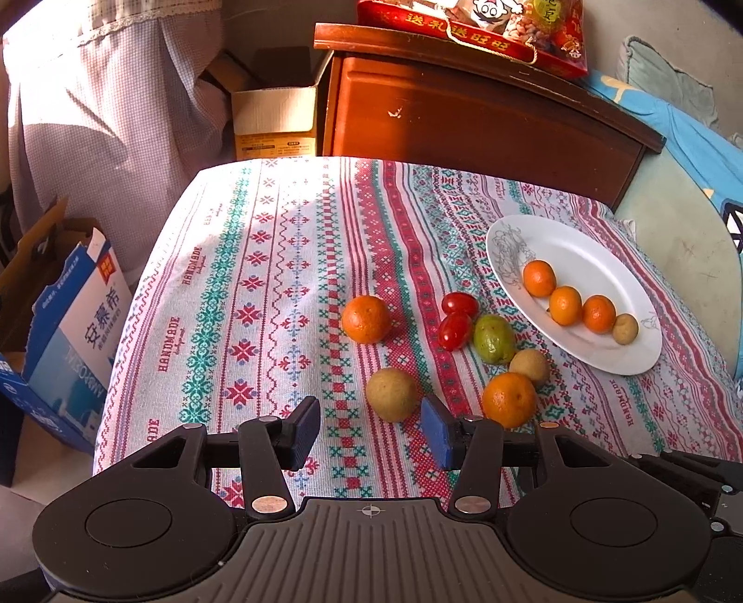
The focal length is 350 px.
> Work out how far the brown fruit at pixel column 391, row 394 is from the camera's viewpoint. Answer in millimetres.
171
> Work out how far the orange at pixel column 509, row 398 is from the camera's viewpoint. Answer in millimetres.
177
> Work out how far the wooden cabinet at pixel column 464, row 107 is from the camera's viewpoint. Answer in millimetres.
326
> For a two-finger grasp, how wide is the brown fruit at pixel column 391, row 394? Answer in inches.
1.1
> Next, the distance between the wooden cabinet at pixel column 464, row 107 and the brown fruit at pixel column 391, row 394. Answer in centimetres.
33.0
